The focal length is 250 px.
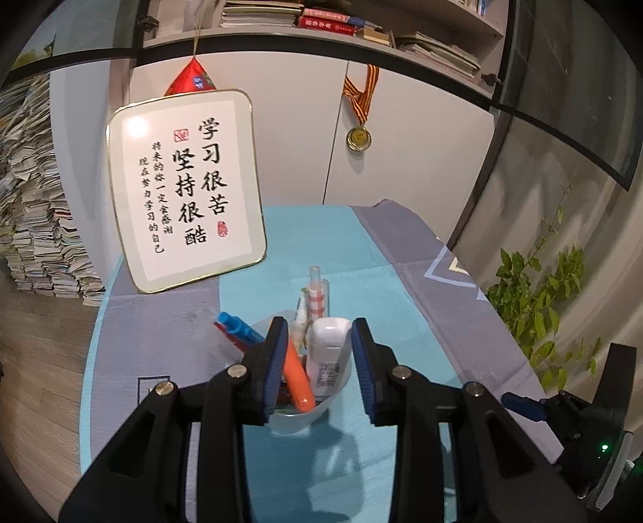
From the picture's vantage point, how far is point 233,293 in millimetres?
291

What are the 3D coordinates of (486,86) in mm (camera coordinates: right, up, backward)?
(550, 590, -527)

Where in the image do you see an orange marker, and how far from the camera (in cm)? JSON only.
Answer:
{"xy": [297, 378], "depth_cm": 13.4}

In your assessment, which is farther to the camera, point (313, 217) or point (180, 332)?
point (313, 217)

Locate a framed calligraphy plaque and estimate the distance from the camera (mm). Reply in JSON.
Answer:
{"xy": [185, 189], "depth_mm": 256}

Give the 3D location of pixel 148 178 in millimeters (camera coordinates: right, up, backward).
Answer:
(-206, 99, -226)

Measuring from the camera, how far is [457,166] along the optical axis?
26.46 inches

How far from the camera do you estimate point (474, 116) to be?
1.822ft

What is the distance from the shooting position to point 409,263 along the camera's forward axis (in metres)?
0.39

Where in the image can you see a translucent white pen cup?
(293, 421)

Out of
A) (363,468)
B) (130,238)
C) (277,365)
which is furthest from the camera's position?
(130,238)

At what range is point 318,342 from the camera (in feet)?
0.42

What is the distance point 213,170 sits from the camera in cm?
26.8

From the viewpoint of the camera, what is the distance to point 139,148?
0.21 metres

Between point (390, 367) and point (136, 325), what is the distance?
0.29m

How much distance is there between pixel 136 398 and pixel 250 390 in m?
0.21

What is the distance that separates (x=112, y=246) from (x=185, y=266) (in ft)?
1.66

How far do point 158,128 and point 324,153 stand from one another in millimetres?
436

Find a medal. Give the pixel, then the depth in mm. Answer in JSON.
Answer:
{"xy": [358, 137], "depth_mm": 552}

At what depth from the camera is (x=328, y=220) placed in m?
0.45

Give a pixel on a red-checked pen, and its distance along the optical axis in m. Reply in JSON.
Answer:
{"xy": [318, 296], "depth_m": 0.147}

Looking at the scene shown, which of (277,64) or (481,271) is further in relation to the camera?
(481,271)

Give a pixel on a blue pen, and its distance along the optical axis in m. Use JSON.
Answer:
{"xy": [237, 326], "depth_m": 0.122}
